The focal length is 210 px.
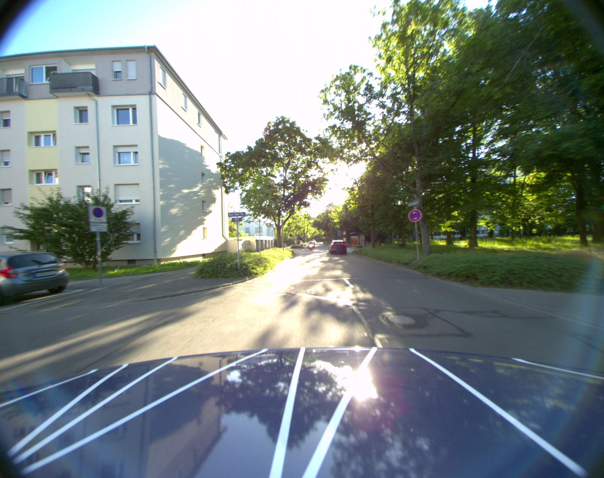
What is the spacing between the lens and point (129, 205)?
14.9 meters

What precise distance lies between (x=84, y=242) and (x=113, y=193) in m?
4.76

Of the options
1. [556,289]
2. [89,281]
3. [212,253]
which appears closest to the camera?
[556,289]

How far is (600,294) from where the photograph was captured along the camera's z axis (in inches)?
202

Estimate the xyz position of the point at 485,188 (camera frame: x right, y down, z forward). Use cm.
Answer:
(1084, -317, 1264)

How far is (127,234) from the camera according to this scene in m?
13.6

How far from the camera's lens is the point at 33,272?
6421mm

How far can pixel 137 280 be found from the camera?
994cm

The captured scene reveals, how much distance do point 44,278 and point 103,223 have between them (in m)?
2.29

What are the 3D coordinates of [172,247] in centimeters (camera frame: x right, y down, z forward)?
(-987, 44, 1604)

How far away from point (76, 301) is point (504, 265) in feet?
44.6

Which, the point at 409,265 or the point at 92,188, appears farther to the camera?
the point at 92,188

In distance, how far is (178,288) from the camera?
8237mm

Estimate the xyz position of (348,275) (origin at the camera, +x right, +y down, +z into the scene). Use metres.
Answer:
(2.21, 1.62, 10.27)

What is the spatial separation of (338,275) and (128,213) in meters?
13.7

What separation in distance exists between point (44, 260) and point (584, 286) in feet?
51.0

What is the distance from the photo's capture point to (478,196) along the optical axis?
13.3 meters

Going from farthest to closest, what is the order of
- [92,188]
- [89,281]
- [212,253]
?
[212,253], [92,188], [89,281]

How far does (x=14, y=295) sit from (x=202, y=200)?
1590 centimetres

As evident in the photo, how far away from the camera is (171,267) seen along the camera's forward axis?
1367 centimetres

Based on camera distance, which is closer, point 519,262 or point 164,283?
point 519,262

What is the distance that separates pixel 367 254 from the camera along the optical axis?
1945 cm

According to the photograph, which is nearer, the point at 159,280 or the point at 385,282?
the point at 385,282
